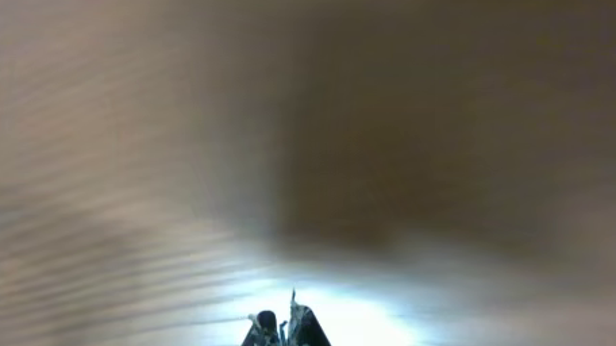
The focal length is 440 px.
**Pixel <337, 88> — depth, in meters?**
0.130 m.

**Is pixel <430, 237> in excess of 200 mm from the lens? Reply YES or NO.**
NO.

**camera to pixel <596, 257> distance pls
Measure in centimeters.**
12.3 cm.

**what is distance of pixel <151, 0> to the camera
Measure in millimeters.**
136 mm.

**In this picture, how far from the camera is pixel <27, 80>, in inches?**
5.6 in.

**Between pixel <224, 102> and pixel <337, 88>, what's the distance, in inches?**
1.3 in.

